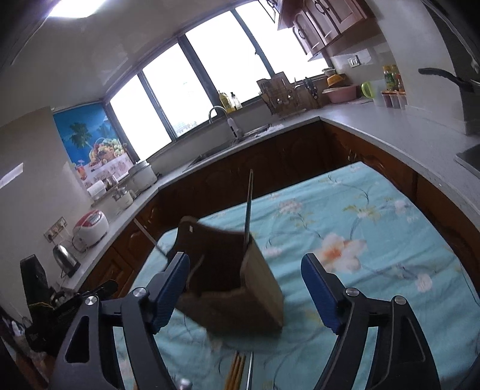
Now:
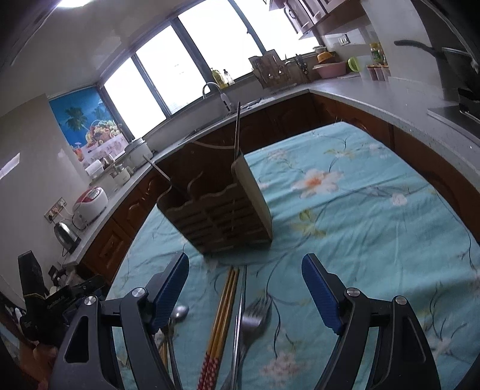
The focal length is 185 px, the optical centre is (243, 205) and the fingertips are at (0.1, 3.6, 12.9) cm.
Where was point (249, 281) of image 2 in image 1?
[256, 369]
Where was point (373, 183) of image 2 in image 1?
[399, 260]
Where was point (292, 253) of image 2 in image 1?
[304, 346]
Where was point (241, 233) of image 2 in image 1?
[248, 317]
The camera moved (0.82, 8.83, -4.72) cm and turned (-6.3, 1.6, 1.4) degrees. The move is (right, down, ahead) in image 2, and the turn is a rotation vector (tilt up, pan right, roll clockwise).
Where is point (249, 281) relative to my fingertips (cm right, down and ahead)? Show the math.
In image 1: (256, 369)
Lens distortion: too large to triangulate
Depth ≈ 23.4 cm
Right of the camera ≈ 0.8 cm
Down from the camera ≈ 10.3 cm
Offset = (right, down, depth) − fingertips = (0.8, 10.3, 23.4) − (0.1, 3.6, 12.9) = (0.7, 6.7, 10.5) cm
Is that point where the fingertips would close? no
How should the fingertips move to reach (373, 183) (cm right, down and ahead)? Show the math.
In image 1: (399, 260)
Lens distortion: too large to triangulate
Depth ≈ 24.8 cm
Right of the camera ≈ 21.4 cm
Down from the camera ≈ -3.7 cm
Offset = (right, down, depth) − fingertips = (21.4, -3.7, 24.8) − (0.1, 3.6, 12.9) = (21.3, -7.3, 11.9) cm
Is that point where the fingertips would close? no
